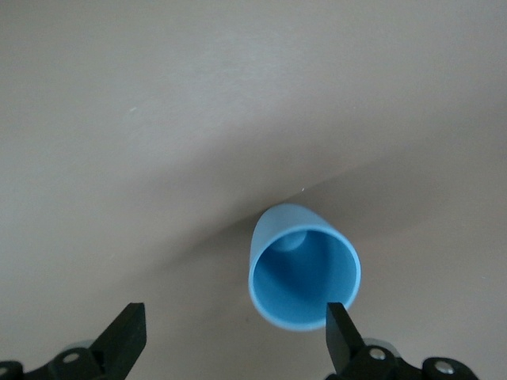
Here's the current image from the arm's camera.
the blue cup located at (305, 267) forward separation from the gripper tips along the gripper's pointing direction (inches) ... 5.2
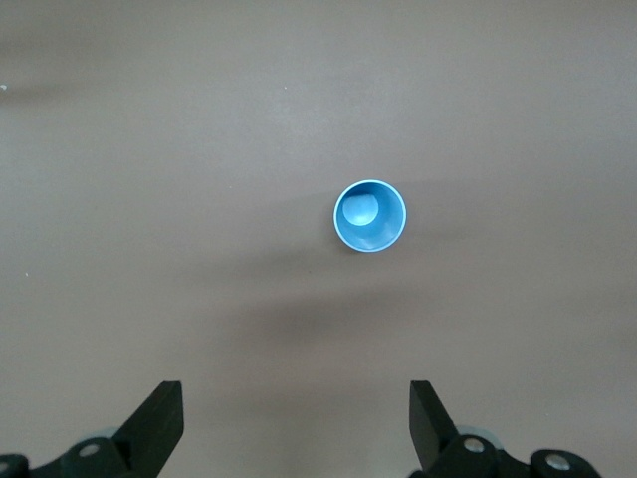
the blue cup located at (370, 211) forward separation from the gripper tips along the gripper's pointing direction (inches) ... 14.4
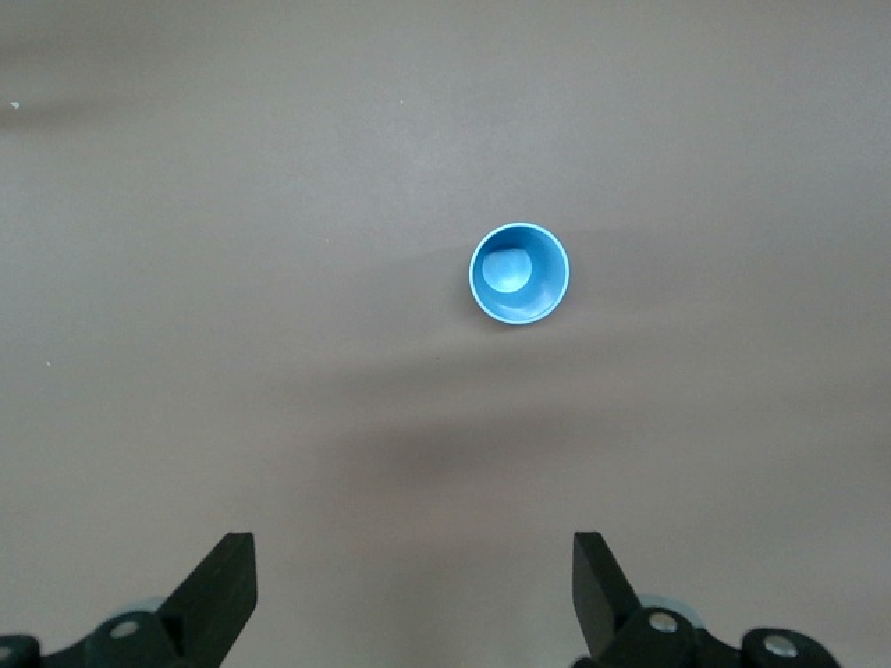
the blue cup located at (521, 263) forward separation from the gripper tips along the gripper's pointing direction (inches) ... 14.5
